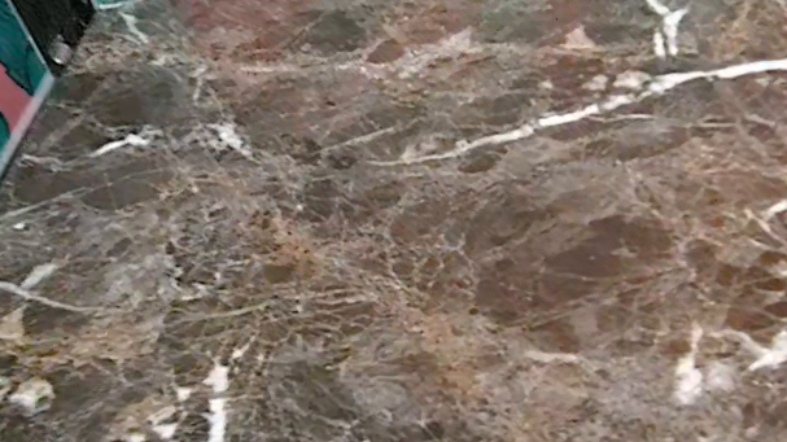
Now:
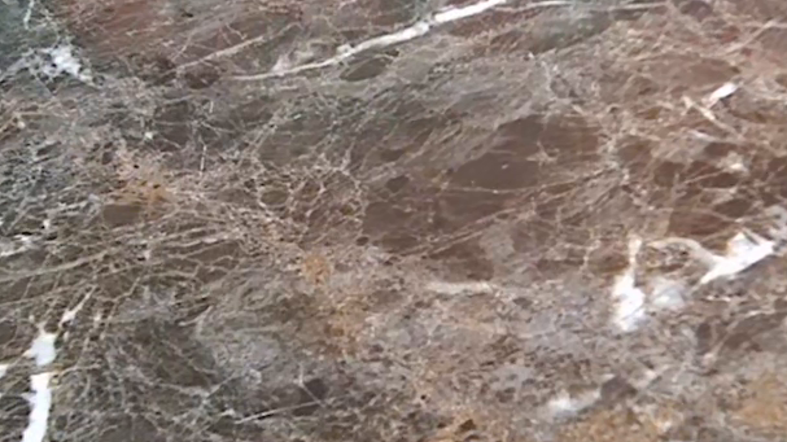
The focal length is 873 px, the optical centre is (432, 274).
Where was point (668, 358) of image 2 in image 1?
[718, 429]
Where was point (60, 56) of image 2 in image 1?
[225, 132]
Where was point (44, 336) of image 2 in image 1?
[219, 368]
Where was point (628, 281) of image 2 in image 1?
[689, 363]
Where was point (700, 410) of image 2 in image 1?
out of view
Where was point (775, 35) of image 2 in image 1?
out of view
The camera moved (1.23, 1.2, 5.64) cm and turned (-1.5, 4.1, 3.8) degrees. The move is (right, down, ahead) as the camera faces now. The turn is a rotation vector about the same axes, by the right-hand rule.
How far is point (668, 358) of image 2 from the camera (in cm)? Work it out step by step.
Same point in image 1: (718, 429)
Lens distortion: small, but non-square pixels can throw off triangulation
Depth by eye ≈ 19.7 cm
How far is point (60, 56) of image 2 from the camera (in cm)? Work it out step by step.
Same point in image 1: (225, 132)
Lens distortion: small, but non-square pixels can throw off triangulation
Depth by eye ≈ 30.8 cm
